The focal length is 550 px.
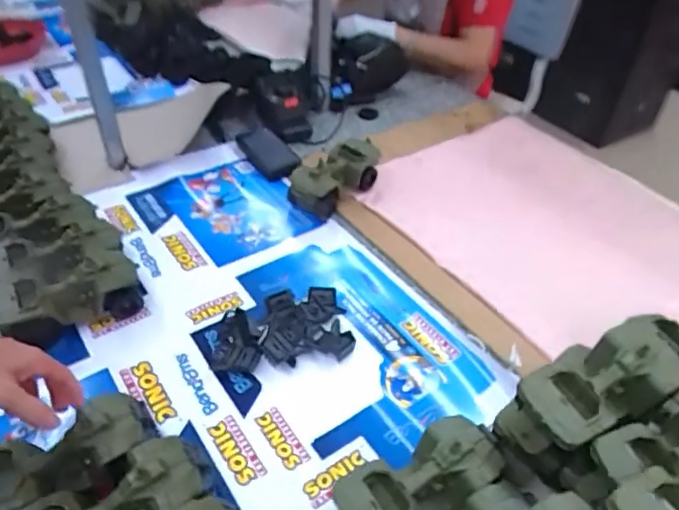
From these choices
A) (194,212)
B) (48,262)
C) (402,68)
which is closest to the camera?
(48,262)

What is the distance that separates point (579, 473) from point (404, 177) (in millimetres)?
701

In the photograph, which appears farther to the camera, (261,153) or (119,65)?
(119,65)

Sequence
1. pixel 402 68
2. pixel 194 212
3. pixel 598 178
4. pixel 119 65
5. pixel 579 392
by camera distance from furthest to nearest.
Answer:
pixel 119 65 > pixel 402 68 > pixel 598 178 > pixel 194 212 > pixel 579 392

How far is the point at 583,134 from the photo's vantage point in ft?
8.59

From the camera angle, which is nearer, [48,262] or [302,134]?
[48,262]

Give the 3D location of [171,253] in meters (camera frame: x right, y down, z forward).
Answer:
(-0.255, -0.003, 0.844)

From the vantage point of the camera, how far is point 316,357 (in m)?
0.71

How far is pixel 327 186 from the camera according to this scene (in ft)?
2.94

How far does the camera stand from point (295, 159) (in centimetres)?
100.5

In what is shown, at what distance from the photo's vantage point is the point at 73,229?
0.75 metres

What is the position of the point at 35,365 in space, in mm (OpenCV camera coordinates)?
(-265, 96, 482)

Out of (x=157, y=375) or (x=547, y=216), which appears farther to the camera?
(x=547, y=216)

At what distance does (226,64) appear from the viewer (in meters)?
1.26

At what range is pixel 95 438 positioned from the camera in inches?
21.27

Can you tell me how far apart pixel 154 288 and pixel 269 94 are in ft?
1.61

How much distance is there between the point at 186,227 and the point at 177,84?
21.48 inches

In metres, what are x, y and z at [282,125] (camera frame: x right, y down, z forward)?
(-0.114, -0.259, 1.107)

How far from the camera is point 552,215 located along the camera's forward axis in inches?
44.02

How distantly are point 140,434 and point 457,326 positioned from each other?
0.42 m

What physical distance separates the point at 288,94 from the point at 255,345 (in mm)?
579

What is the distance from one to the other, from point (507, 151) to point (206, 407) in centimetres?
77.5

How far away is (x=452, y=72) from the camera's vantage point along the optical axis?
1.44 meters
